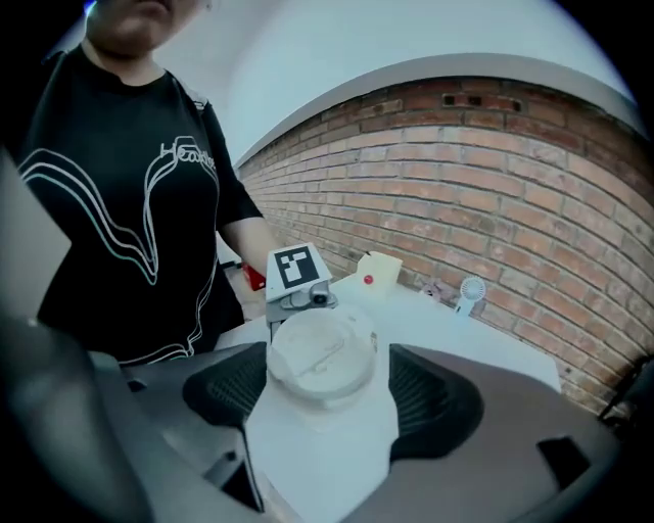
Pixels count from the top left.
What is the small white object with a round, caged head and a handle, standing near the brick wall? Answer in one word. Fan
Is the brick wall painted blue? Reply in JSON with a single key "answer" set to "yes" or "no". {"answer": "no"}
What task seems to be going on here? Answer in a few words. Gripping a round white object
Depth to the spot near (322, 352), please. 0.090 m.
